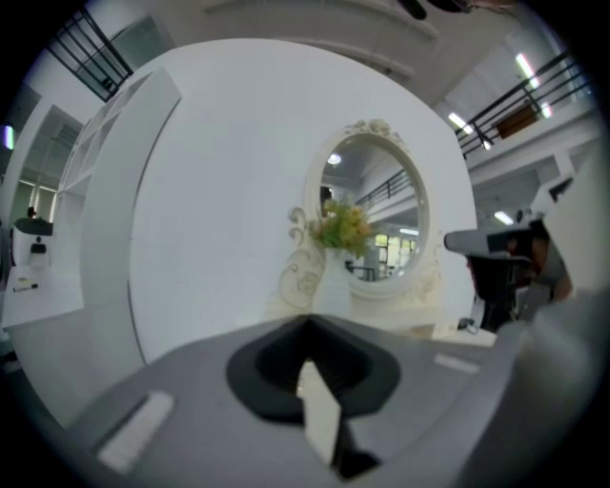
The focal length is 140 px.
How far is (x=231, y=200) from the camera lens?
0.45 meters

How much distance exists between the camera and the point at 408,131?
0.50 m

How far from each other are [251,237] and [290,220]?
140mm

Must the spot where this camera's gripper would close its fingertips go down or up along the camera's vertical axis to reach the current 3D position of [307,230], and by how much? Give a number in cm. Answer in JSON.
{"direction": "up", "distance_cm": 9.5}

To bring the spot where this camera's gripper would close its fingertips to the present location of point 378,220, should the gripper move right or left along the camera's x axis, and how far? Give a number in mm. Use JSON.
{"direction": "right", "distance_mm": 265}

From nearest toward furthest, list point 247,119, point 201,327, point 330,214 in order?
point 330,214 → point 201,327 → point 247,119

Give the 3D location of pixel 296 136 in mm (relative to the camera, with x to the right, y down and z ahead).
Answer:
(-36, -418, 479)

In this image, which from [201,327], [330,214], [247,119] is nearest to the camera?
[330,214]

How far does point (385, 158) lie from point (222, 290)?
2.700 ft

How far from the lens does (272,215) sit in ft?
1.51

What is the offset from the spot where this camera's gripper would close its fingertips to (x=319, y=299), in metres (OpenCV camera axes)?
(0.025, 0.079, 0.219)

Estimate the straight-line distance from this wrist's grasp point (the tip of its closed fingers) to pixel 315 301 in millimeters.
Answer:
248

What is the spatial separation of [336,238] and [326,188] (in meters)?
0.23

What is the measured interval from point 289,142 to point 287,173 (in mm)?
141

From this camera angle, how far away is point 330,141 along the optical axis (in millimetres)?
434

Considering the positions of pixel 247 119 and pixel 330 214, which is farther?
pixel 247 119

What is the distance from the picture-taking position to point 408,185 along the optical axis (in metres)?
0.52

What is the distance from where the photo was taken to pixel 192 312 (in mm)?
420

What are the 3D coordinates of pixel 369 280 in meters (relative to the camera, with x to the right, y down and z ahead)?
(0.219, 0.126, 0.466)

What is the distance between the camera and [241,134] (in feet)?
1.52

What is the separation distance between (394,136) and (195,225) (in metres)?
0.85

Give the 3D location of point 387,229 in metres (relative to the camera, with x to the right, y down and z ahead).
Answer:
(0.309, -0.058, 0.501)

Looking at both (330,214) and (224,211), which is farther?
(224,211)

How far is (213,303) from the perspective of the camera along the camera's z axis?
1.408ft

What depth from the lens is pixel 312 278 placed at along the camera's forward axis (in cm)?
40.8

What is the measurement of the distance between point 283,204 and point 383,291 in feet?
1.45
